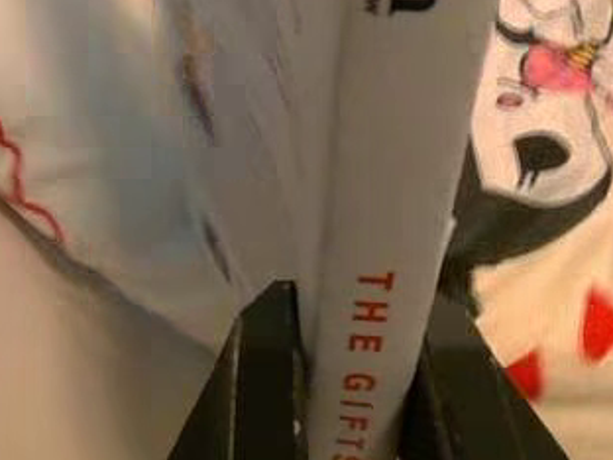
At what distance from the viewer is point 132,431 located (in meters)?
0.257

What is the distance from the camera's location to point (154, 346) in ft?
0.913

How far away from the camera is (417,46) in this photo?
6.2cm

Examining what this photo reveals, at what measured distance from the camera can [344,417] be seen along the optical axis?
0.282ft

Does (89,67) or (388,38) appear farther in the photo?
(89,67)

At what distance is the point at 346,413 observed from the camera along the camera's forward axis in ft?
0.280

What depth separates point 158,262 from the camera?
0.271 meters

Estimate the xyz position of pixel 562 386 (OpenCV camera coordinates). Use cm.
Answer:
(8.4, 5.1, 26.8)

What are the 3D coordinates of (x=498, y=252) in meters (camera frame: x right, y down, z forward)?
(0.063, 0.007, 0.267)

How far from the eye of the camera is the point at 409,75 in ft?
0.207

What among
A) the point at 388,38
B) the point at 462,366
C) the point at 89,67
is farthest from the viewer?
the point at 89,67

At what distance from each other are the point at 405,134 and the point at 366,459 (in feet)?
0.136

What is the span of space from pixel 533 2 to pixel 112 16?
184 millimetres

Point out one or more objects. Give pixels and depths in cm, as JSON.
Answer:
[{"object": "white book", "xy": [403, 34], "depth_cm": 6.1}]

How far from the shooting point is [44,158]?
10.21 inches

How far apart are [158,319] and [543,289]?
0.132 meters

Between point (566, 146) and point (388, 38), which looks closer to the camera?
point (388, 38)

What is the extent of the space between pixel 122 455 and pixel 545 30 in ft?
0.772
